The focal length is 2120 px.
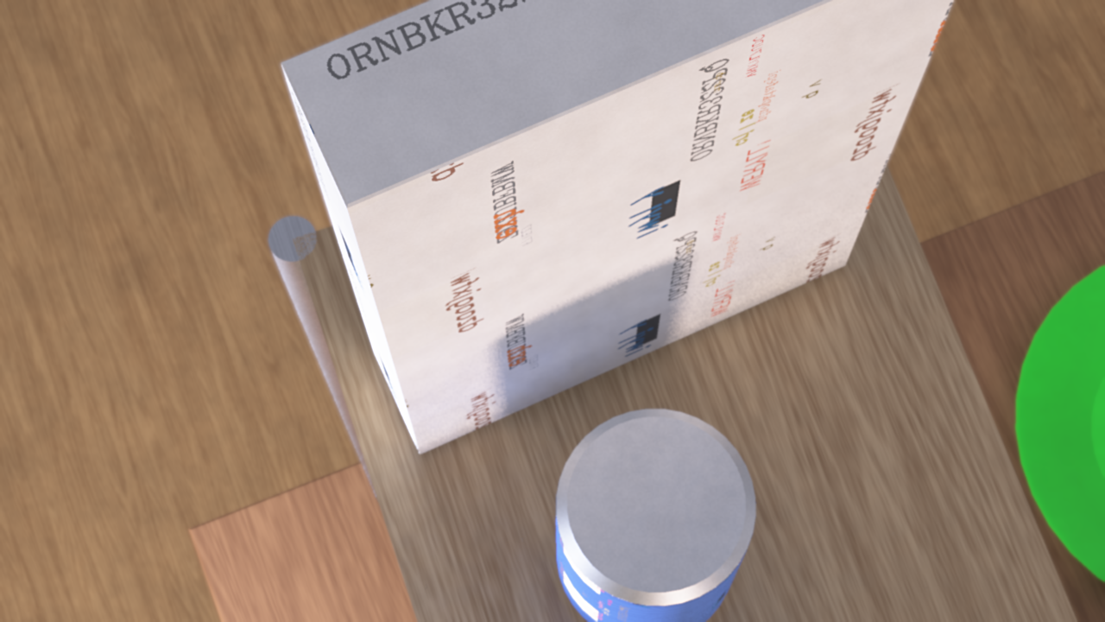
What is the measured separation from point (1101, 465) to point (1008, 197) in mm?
1001

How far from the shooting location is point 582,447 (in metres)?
0.788

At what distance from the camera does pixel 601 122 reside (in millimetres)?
624

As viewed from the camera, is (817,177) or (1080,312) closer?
(817,177)

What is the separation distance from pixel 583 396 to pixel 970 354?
2.078 feet

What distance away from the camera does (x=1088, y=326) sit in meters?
1.465

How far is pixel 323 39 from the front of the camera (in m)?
2.471

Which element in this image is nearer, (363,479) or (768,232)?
(768,232)

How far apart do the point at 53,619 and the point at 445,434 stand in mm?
1503

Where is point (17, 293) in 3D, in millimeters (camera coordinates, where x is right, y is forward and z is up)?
(-602, 2384, 20)

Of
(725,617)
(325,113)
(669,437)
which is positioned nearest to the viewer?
(325,113)

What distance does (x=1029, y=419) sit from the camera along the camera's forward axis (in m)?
1.440

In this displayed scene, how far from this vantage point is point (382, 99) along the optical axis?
0.607 metres

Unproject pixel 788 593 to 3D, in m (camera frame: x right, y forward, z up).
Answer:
(0.098, 0.881, -0.117)

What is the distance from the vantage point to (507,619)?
878mm

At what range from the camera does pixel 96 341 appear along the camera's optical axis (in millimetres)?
2367

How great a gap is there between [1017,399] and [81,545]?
1.209m
